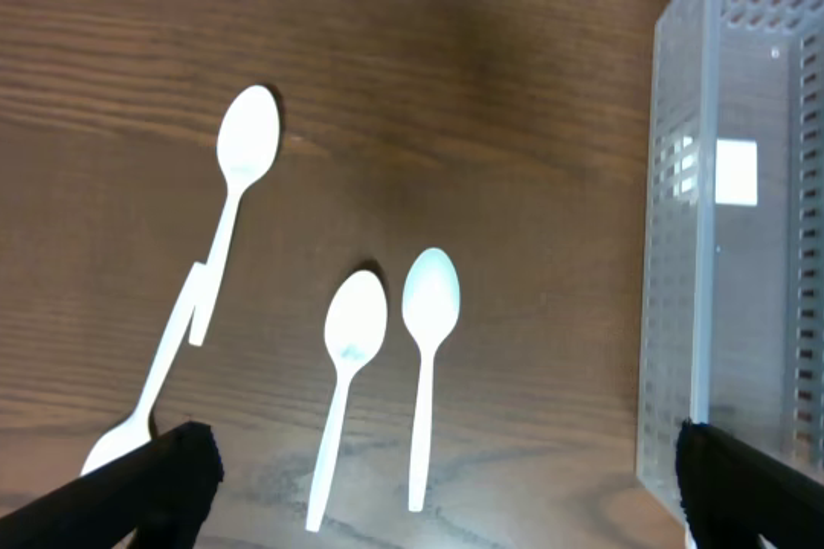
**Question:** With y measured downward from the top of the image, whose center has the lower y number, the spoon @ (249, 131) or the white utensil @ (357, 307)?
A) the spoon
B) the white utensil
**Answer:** A

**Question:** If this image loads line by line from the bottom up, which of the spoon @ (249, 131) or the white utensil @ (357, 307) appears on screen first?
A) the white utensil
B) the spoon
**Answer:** A

